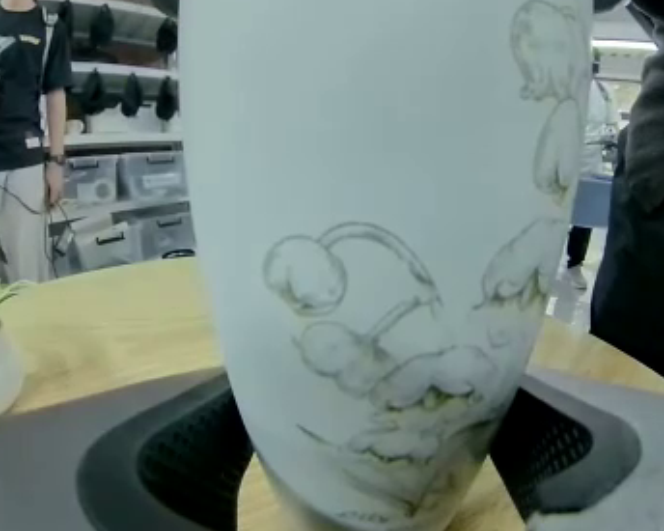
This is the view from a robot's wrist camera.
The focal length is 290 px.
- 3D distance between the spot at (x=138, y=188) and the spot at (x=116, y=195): 0.17m
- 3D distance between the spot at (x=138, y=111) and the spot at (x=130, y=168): 0.39m
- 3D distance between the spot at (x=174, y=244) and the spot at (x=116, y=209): 0.53m
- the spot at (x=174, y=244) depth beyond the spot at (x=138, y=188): 0.46m
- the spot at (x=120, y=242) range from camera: 1.65m
